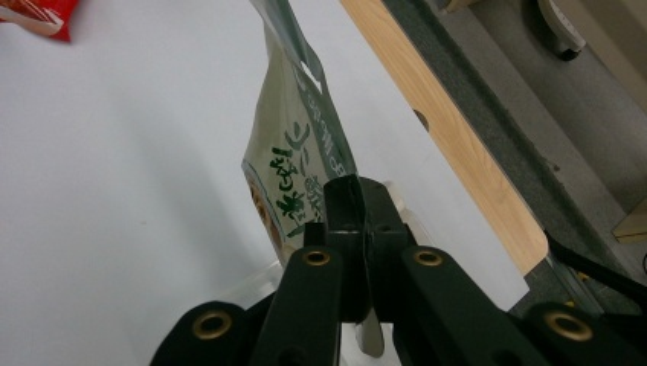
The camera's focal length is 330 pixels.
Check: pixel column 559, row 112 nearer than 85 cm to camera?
no
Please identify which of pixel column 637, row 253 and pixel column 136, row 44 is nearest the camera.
pixel column 136, row 44
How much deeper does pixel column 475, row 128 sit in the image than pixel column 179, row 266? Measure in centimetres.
98.0 cm
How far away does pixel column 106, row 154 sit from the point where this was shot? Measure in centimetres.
32.7 cm
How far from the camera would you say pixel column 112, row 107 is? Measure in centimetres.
34.3 cm
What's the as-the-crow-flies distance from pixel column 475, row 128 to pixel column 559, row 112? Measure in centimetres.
47.4 cm
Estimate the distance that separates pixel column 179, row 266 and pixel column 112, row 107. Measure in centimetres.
18.1 cm
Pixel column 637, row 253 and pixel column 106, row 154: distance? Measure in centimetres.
177.4 cm
